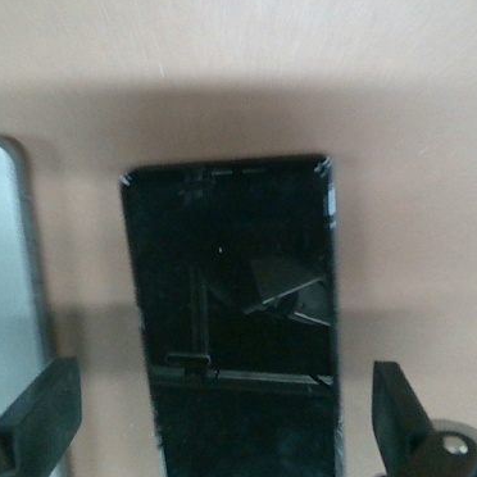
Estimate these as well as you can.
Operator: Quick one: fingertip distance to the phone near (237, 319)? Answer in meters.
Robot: The Euclidean distance from the gripper fingertips to the phone near (237, 319) is 0.017 meters.
